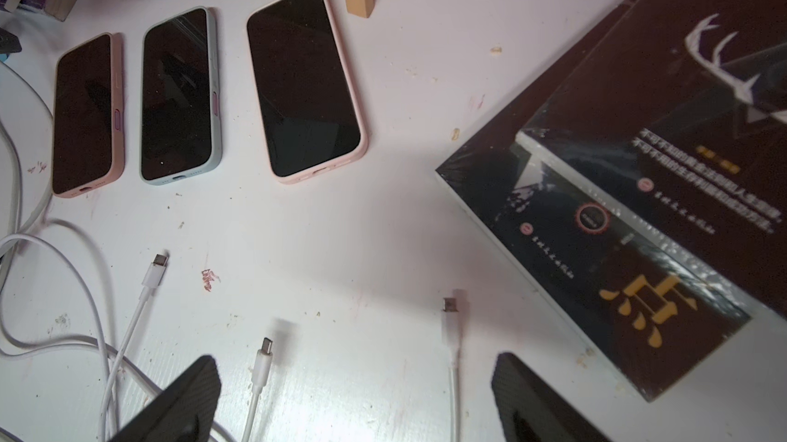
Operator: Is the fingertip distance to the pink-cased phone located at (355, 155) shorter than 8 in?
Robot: yes
